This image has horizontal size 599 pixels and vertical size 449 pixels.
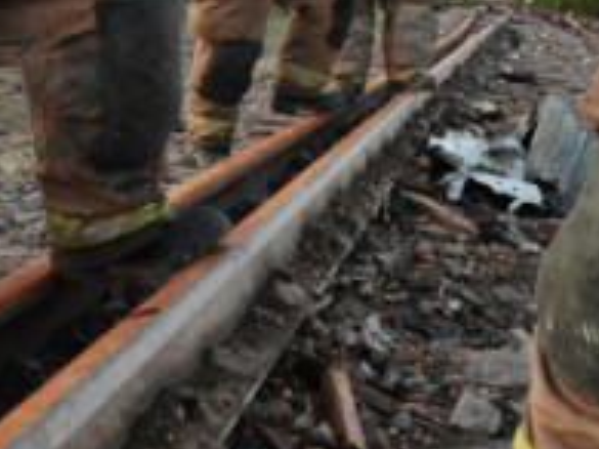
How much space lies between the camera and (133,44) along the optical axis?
2.69m

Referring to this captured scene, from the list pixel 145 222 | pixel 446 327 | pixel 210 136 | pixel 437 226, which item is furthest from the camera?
pixel 210 136

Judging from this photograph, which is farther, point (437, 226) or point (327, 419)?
point (437, 226)

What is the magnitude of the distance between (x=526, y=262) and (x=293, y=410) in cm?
185

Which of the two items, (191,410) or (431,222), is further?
(431,222)

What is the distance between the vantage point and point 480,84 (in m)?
10.1

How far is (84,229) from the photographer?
2.86 meters

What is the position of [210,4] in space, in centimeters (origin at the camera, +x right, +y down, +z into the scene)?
(-48, -119, 600)

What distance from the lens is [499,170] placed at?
546 cm

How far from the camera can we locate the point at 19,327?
2.76 metres

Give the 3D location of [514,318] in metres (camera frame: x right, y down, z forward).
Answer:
(0.69, 0.30, 3.63)

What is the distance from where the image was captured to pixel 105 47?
2.66 meters

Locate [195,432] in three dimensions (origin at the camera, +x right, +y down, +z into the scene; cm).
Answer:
(-21, 41, 225)

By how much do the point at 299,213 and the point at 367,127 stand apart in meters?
1.97

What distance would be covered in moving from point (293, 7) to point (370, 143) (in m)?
2.06

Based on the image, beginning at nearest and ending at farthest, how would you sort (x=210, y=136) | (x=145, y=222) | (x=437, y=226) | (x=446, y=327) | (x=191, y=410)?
1. (x=191, y=410)
2. (x=145, y=222)
3. (x=446, y=327)
4. (x=437, y=226)
5. (x=210, y=136)

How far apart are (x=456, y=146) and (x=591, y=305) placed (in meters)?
4.07

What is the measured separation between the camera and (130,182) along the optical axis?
2844 millimetres

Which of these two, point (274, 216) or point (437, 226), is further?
point (437, 226)

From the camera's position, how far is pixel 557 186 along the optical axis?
5.23 m

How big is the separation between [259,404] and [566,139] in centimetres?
324

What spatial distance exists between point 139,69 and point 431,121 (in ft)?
15.2

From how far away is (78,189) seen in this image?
2810mm
